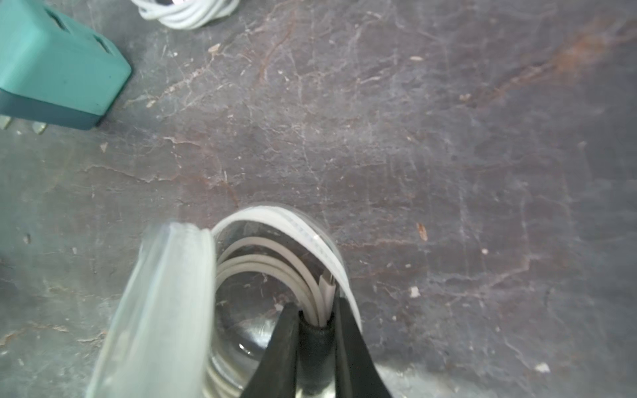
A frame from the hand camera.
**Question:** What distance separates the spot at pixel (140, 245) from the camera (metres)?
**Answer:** 0.132 metres.

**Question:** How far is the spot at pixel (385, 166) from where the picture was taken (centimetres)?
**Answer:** 9.8 centimetres.

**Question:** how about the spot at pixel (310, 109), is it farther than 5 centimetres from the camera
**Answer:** Yes.

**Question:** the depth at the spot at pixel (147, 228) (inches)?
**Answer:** 5.1 inches.

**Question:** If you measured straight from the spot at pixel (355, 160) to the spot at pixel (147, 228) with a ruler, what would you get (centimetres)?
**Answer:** 12.5 centimetres.

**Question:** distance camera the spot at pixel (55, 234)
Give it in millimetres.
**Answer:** 149 millimetres.

